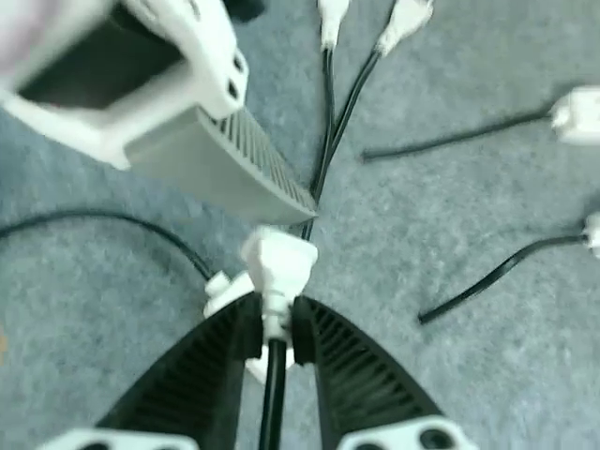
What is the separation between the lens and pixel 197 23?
7.7cm

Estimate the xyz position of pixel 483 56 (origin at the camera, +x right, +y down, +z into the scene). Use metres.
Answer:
(0.113, -0.110, 0.277)

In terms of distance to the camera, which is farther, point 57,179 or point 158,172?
point 57,179

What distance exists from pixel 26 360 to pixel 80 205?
7.8 centimetres

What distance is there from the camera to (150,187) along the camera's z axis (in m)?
0.224

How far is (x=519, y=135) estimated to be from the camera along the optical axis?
27.0 centimetres

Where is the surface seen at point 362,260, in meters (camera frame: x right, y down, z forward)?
(0.029, 0.019, 0.237)

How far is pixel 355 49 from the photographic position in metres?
0.261

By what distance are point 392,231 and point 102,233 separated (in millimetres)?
155

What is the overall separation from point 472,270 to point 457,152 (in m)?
0.072

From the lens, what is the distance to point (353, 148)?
0.248 m

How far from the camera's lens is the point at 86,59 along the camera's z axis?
0.253 ft

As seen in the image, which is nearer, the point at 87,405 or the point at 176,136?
the point at 176,136

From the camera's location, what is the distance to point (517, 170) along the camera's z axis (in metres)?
0.265

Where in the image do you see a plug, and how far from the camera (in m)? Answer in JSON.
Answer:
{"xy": [277, 266], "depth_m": 0.132}

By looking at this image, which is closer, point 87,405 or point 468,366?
point 87,405

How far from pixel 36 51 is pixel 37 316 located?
17.2 centimetres

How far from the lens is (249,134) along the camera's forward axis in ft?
0.354
